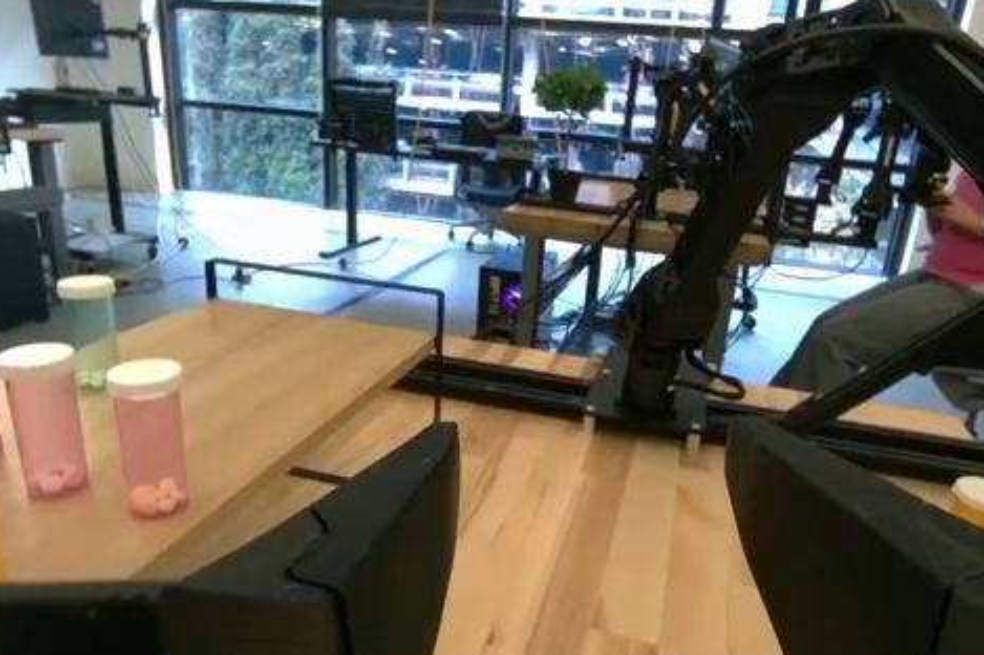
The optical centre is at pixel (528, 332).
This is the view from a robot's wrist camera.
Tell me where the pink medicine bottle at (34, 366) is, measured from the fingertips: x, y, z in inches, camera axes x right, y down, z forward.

(-8.2, -0.2, 6.3)

